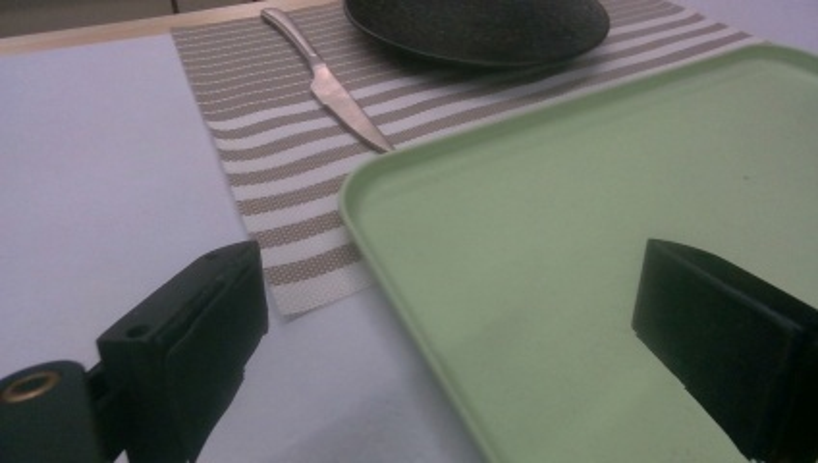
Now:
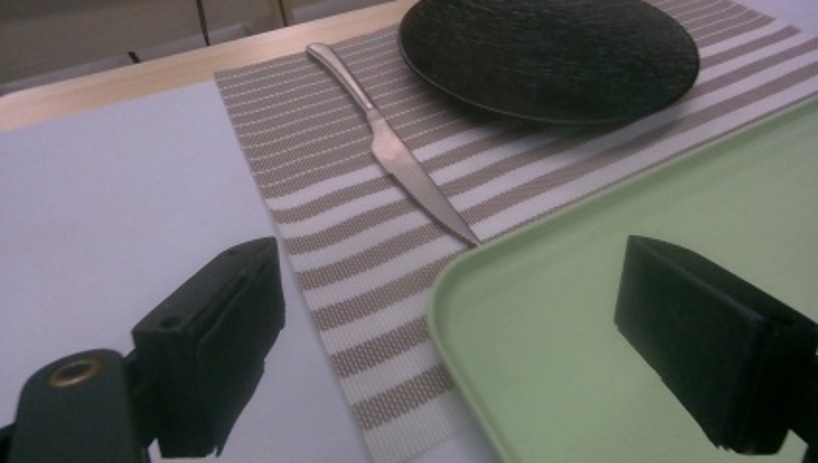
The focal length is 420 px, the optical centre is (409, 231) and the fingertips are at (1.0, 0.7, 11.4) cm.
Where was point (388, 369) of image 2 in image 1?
[303, 245]
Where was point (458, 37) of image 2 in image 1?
[401, 6]
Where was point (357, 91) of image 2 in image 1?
[302, 44]
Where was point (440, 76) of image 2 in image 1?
[380, 30]
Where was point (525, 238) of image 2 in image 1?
[439, 149]
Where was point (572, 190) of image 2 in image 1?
[490, 122]
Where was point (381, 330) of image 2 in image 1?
[301, 218]
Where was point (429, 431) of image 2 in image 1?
[333, 290]
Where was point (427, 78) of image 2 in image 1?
[367, 30]
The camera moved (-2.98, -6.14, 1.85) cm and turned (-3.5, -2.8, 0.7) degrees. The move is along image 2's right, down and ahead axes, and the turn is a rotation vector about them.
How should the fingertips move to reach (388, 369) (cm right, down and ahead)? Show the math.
In image 1: (303, 245)
Lens distortion: small
With the camera's turn undone = (303, 245) rotated by (3.5, 2.8, -0.7) degrees = (325, 220)
Parallax in y = 220 - 369 = -149 px
Pixels from centre = 220 - 231 = -11 px
Depth = (focal length * move down - pixels from centre * move ahead) / parallax = (420 * (-6.14) - (-11) * 1.85) / (-149) = (-2578.8 - (-20.35)) / (-149) = -2558.45 / (-149) = 17.2 cm
Right of the camera = (x - centre x) * depth / focal length = (388 - 409) * 17.2 / 420 = -0.9 cm
Down from the camera = (y - centre y) * depth / focal length = (369 - 231) * 17.2 / 420 = 5.7 cm
Offset = (right, down, depth) - fingertips = (-0.9, 5.7, 17.2) - (1.0, 0.7, 11.4) = (-1.9, 5.0, 5.8) cm
Would the fingertips close on that exact spot? no
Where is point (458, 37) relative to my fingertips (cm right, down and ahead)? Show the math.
In image 1: (401, 6)
Lens distortion: small
With the camera's turn undone = (401, 6) rotated by (3.5, 2.8, -0.7) degrees = (419, -28)
Parallax in y = -28 - 37 = -65 px
Pixels from centre = -28 - 231 = -259 px
Depth = (focal length * move down - pixels from centre * move ahead) / parallax = (420 * (-6.14) - (-259) * 1.85) / (-65) = (-2578.8 - (-479.15)) / (-65) = -2099.65 / (-65) = 32.3 cm
Right of the camera = (x - centre x) * depth / focal length = (458 - 409) * 32.3 / 420 = 3.8 cm
Down from the camera = (y - centre y) * depth / focal length = (37 - 231) * 32.3 / 420 = -14.9 cm
Offset = (right, down, depth) - fingertips = (3.8, -14.9, 32.3) - (1.0, 0.7, 11.4) = (2.8, -15.6, 20.9) cm
Would the fingertips close on that exact spot? no
